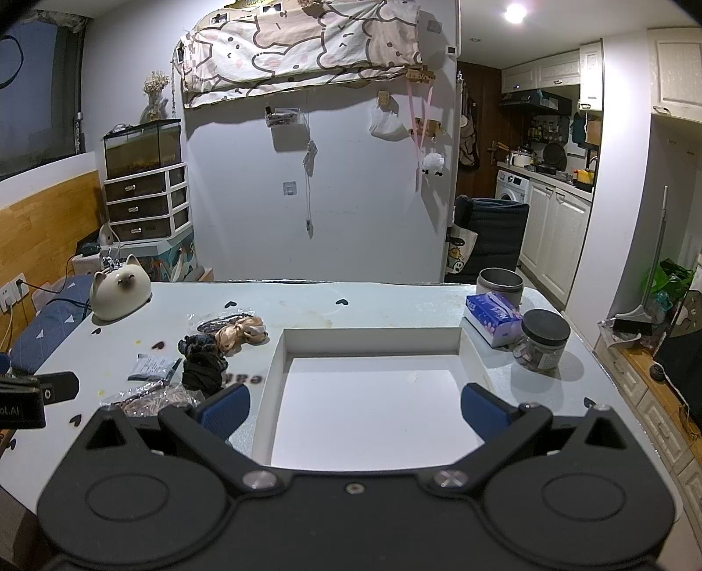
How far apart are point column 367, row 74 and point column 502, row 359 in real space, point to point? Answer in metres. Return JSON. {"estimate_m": 1.107}
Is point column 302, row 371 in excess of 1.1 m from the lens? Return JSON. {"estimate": false}
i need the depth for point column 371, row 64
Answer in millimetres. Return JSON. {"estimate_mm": 994}
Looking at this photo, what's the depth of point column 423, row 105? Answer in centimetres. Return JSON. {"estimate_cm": 109.5}
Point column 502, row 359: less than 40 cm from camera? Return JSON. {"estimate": false}
